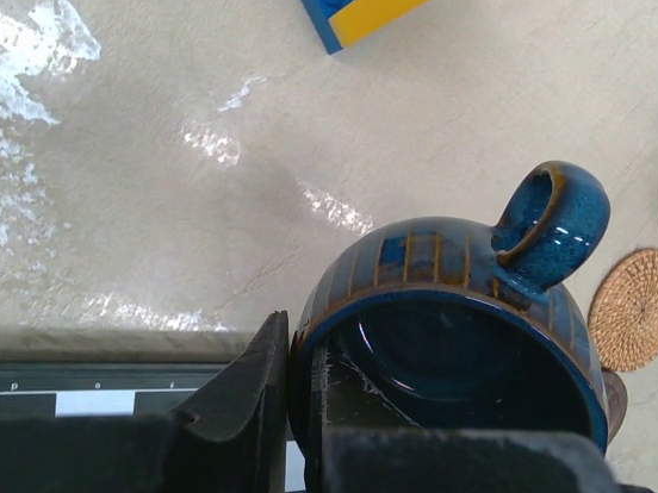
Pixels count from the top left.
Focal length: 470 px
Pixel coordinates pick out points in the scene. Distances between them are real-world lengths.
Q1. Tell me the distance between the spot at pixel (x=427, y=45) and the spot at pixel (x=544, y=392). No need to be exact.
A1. 0.22 metres

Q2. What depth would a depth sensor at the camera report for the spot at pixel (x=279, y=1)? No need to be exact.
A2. 0.24 metres

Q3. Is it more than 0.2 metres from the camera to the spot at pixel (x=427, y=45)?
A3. yep

